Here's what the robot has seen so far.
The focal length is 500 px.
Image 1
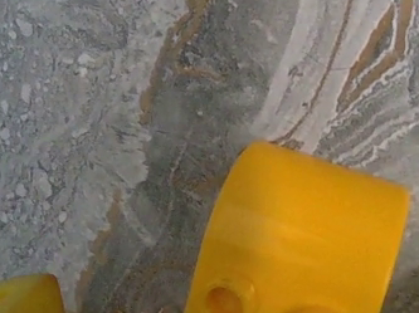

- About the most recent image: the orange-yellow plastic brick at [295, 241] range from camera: 8 cm
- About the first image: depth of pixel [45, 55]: 12 cm
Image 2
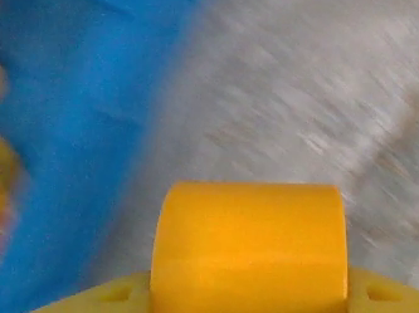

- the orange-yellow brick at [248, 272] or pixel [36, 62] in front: the orange-yellow brick at [248, 272]
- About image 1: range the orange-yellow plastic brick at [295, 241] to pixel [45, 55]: 7 cm
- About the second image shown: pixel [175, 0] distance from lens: 15 cm
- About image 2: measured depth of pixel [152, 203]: 20 cm
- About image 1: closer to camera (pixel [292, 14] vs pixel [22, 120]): pixel [292, 14]
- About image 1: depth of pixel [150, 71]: 11 cm
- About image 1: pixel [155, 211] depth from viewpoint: 11 cm
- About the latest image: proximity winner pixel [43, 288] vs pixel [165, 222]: pixel [165, 222]
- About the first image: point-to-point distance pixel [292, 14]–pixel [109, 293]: 8 cm
